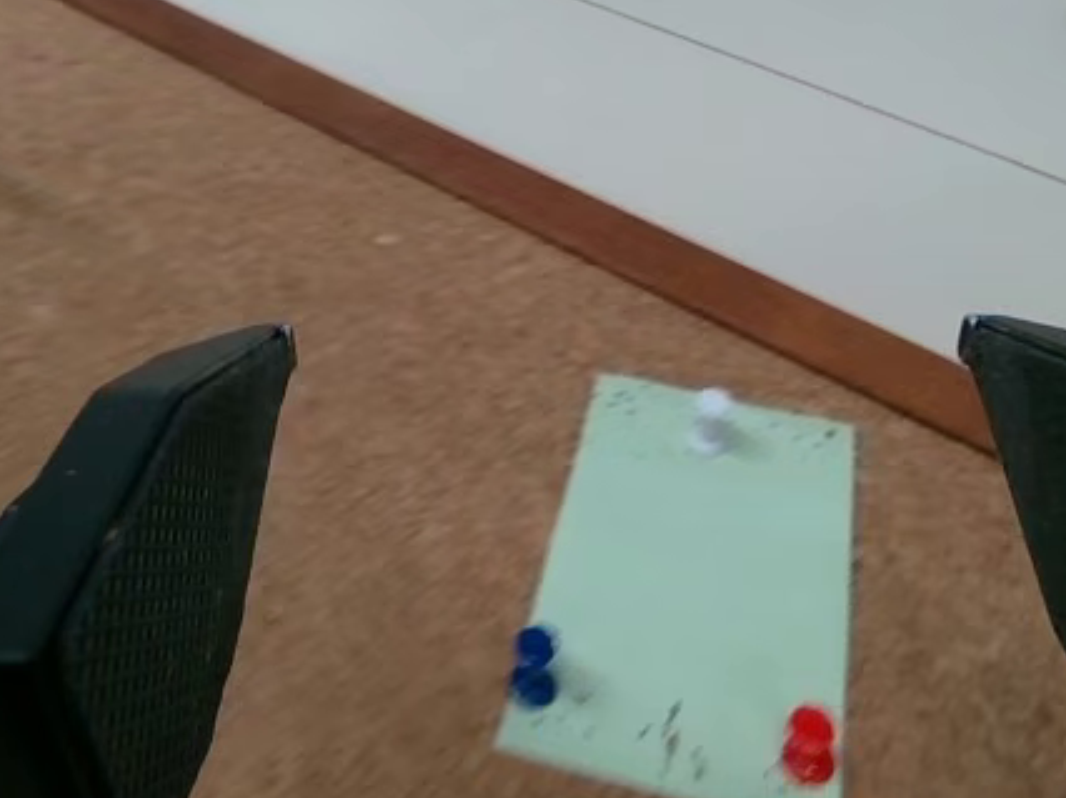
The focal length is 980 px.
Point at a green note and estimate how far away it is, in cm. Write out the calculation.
Pixel: (706, 599)
Edges: (546, 555), (851, 637)
Apparent size = sqrt((851 - 546)**2 + (637 - 555)**2) = 316 px
Actual size ~ 5.0 cm
Depth = focal length * actual size / apparent size = 980 * 5.0 / 316 = 15.5 cm
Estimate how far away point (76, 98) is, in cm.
26.2
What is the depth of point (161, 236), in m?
0.222
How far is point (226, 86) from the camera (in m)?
0.267
